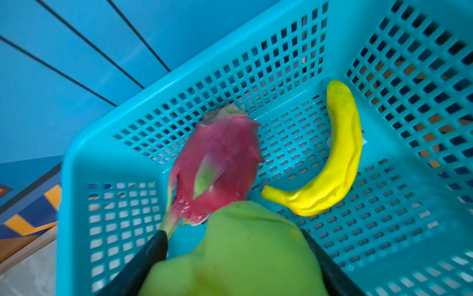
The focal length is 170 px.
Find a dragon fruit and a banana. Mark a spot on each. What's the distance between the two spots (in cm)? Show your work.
Dragon fruit: pixel (220, 158), depth ≈ 14.3 cm
Banana: pixel (343, 153), depth ≈ 16.3 cm
Difference in the image plane ≈ 12.0 cm
Depth difference = 16.3 - 14.3 = 2.0 cm
Distance = √(difference in the image plane² + depth difference²) = √(12.0² + 2.0²) = 12.2 cm
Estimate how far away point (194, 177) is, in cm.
14.9
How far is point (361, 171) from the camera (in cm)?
18.2
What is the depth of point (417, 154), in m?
0.162
